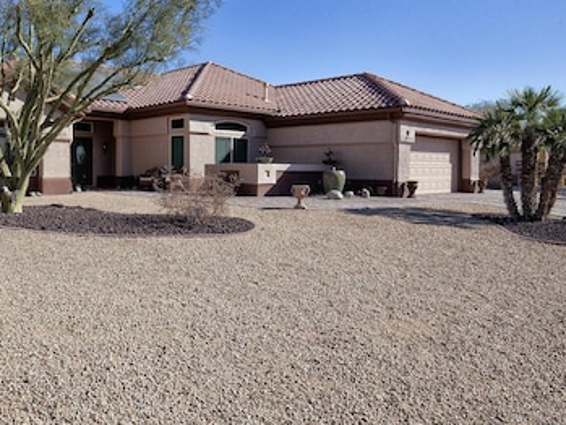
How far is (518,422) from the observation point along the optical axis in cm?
371

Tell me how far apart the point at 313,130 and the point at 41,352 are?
19174 mm

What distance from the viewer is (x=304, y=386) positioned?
157 inches

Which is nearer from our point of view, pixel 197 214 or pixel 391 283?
pixel 391 283

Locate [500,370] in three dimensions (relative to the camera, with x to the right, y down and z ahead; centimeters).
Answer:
(172, 126, 454)

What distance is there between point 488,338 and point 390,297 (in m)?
1.43

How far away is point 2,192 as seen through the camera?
482 inches

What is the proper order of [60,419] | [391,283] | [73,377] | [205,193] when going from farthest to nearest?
[205,193]
[391,283]
[73,377]
[60,419]

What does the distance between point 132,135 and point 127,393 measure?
67.3 feet

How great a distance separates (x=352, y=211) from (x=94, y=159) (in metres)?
13.3

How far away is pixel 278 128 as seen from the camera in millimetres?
23485

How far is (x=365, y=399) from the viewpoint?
3.87m

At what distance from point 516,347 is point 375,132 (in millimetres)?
16597

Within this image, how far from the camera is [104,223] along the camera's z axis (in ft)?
36.9

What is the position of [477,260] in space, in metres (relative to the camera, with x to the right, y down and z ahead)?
(3.12, 0.76, 9.04)

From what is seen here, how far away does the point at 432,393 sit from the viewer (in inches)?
159

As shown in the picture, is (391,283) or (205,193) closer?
(391,283)

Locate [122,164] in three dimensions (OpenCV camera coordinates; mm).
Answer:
(-7170, -2132, 22613)

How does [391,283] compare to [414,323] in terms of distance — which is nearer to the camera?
[414,323]

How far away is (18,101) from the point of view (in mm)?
17765

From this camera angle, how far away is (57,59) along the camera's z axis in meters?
12.3

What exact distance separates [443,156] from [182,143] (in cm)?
1161

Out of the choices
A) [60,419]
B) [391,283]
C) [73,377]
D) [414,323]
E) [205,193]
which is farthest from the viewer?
[205,193]
